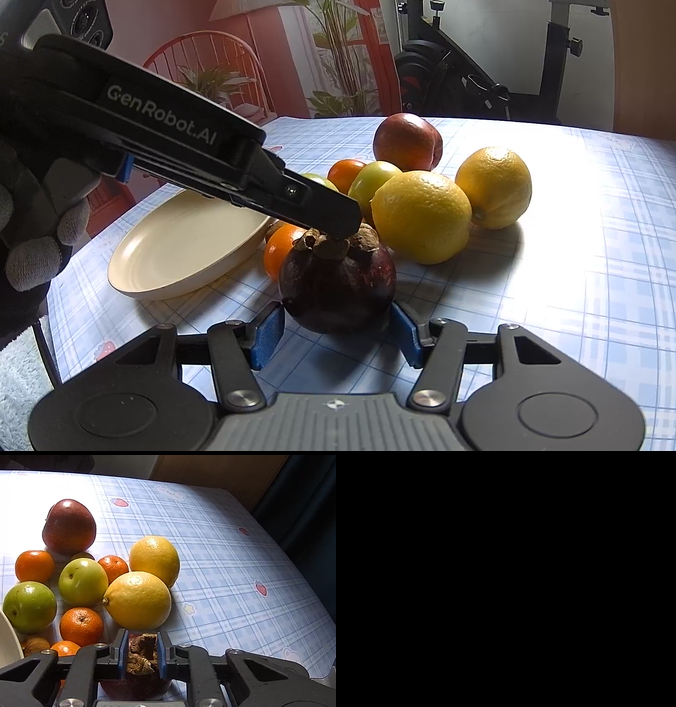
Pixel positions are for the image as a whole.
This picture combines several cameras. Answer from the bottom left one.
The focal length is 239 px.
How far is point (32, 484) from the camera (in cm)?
32.5
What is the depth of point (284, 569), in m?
0.42
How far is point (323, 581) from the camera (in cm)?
44.5
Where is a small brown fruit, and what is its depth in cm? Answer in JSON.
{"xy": [35, 644], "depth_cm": 15.9}
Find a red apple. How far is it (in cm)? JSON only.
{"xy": [69, 527], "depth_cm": 22.5}
